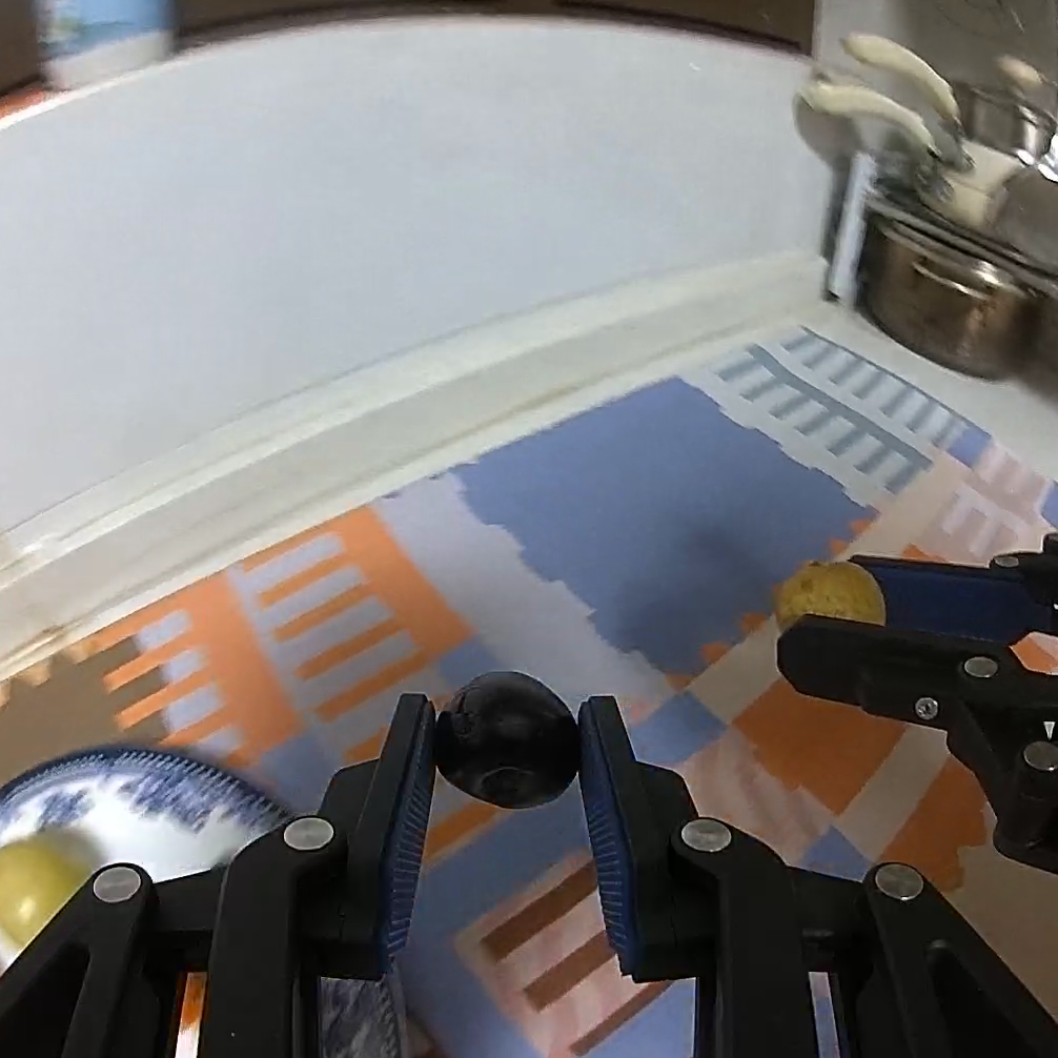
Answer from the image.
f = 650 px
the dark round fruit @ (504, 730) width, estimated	2.8 centimeters
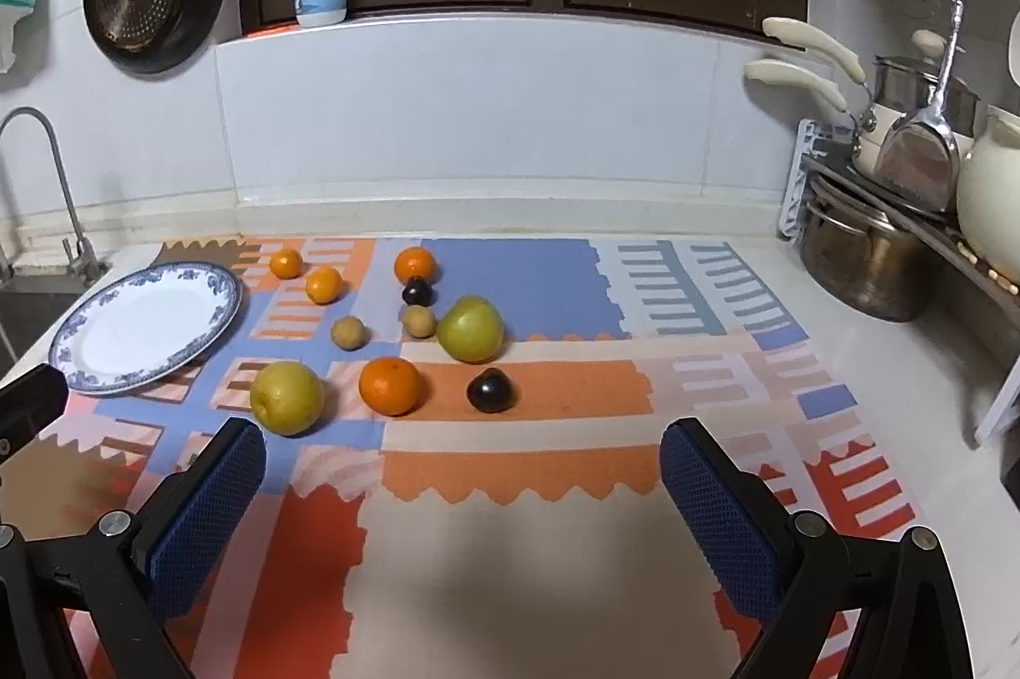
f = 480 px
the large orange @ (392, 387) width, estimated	4.2 centimeters
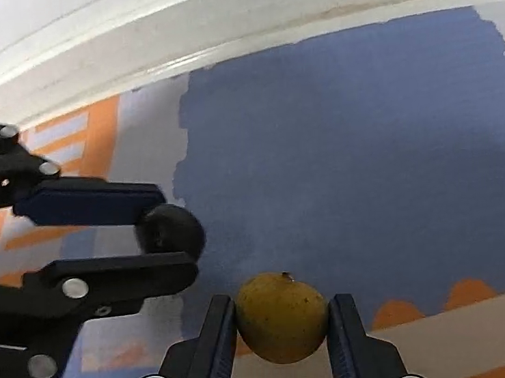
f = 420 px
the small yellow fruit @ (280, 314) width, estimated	2.4 centimeters
